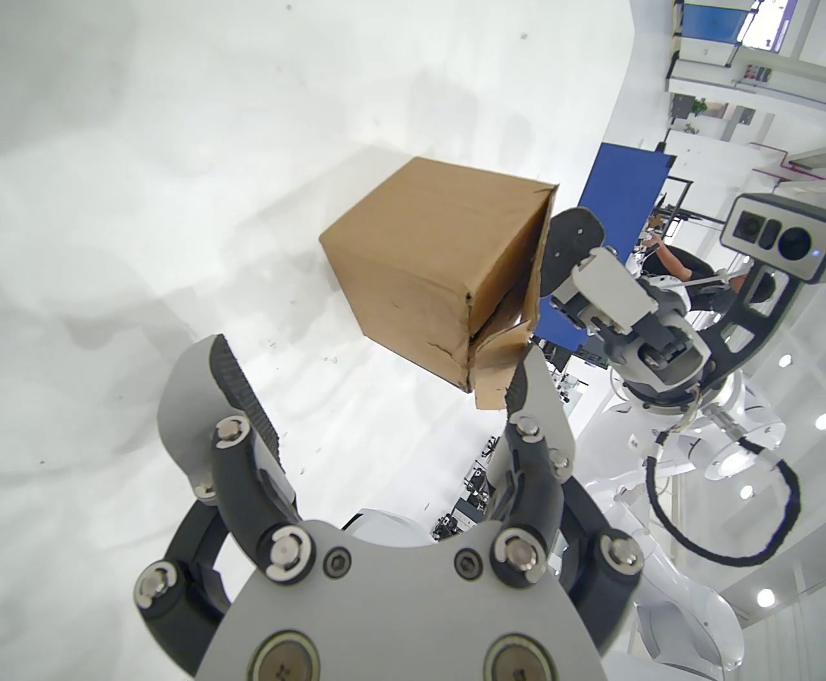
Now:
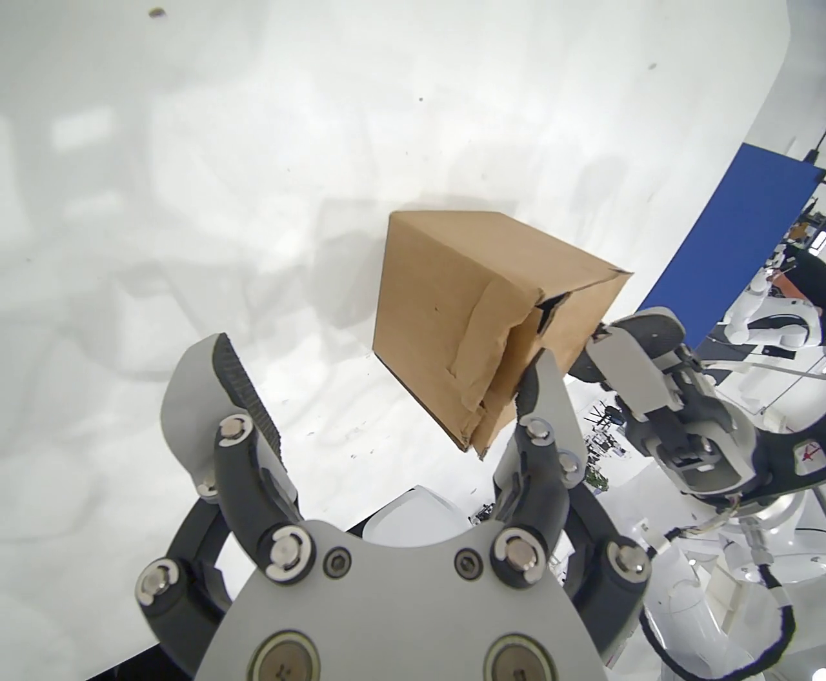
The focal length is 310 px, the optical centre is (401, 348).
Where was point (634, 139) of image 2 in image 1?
[517, 112]
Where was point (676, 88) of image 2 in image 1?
[546, 65]
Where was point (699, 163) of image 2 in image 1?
[573, 149]
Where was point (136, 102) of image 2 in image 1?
out of view
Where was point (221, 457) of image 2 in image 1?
on the gripper
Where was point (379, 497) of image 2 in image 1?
hidden
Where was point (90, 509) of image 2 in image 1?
out of view
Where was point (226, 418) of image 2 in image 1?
on the gripper
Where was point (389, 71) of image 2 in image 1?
out of view
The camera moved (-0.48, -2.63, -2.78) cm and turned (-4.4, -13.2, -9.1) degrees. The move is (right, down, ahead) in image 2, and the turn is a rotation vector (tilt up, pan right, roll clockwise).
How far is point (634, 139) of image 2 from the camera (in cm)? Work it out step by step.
In image 1: (517, 112)
Lens distortion: too large to triangulate
Estimated depth ≈ 22.4 cm
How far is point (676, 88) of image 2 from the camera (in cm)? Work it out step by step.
In image 1: (546, 65)
Lens distortion: too large to triangulate
Estimated depth ≈ 21.7 cm
